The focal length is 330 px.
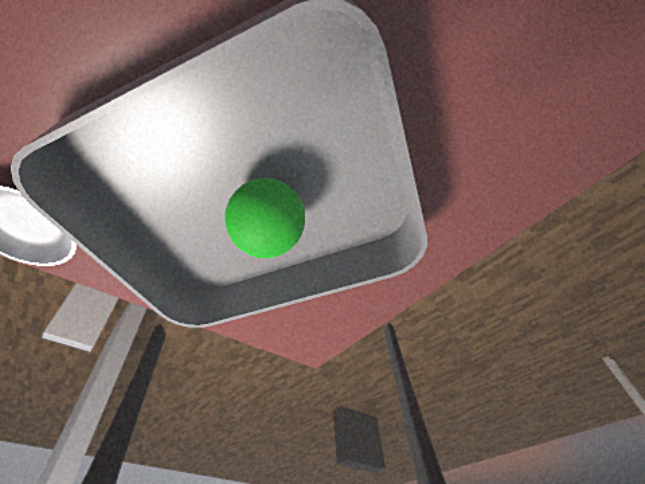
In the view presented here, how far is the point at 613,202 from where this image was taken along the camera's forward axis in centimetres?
146.5

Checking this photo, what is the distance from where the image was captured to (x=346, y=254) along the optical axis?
292 millimetres

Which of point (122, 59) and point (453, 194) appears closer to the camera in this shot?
point (122, 59)

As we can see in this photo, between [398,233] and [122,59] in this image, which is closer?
[122,59]

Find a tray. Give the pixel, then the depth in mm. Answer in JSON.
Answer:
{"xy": [227, 136], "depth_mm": 221}

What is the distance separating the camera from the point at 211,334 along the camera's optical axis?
1.97m

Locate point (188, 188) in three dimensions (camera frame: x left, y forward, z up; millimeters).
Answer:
(102, 246, 41)

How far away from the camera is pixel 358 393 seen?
258.0 cm

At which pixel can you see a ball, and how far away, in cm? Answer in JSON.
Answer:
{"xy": [265, 218], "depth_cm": 20.6}

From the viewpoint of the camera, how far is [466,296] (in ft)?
6.04

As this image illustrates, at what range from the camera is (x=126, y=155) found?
0.737 ft

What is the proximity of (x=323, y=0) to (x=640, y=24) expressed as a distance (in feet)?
0.61

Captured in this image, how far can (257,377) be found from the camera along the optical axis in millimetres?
2350

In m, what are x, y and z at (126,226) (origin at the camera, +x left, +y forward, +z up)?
(0.164, 0.266, 0.013)

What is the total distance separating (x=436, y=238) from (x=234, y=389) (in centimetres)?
255.5

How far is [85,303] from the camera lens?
1.44 m

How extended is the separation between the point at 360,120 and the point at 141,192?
0.17 metres

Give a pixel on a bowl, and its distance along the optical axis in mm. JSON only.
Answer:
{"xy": [12, 226], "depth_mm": 258}

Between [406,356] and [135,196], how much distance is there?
7.415ft
